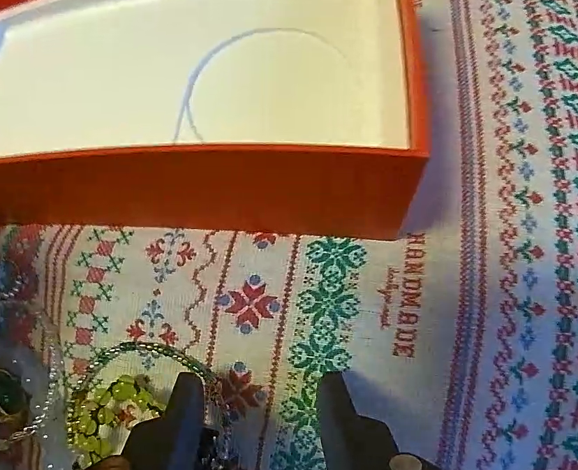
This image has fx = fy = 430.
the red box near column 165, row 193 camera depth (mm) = 125
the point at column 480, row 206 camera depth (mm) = 144
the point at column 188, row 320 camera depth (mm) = 146
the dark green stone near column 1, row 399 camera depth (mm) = 141
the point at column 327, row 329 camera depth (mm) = 140
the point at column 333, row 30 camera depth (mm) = 133
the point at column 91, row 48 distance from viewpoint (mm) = 144
